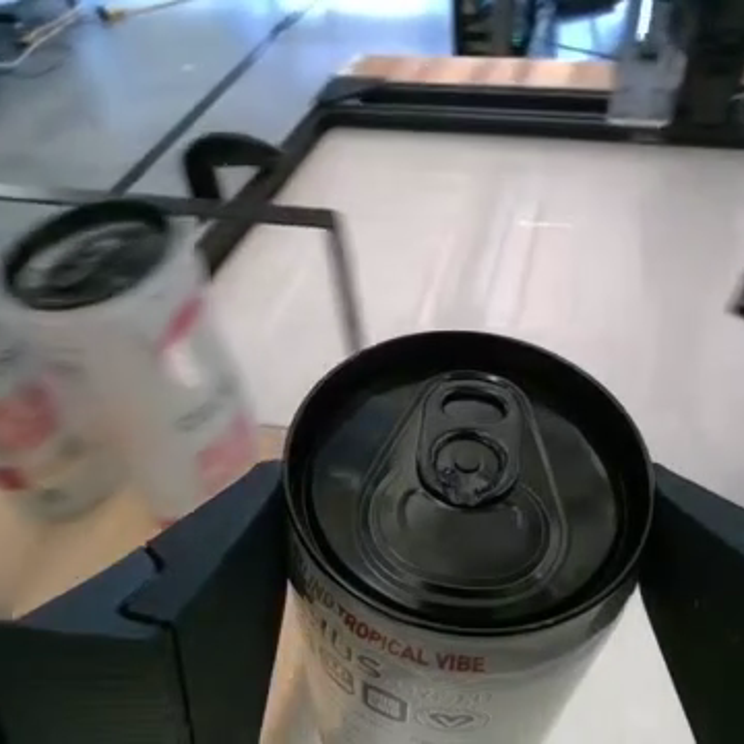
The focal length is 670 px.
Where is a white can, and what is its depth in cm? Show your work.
Pixel: (106, 267)
Edges: (71, 388), (214, 324)
Apparent size = √((214 − 71)² + (388 − 324)²) = 157 px
True size ≈ 5.0 cm
Depth = focal length × true size / apparent size = 670 × 5.0 / 157 = 21.3 cm
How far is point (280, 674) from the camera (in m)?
0.266
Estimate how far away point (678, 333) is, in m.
0.451
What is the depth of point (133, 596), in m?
0.064
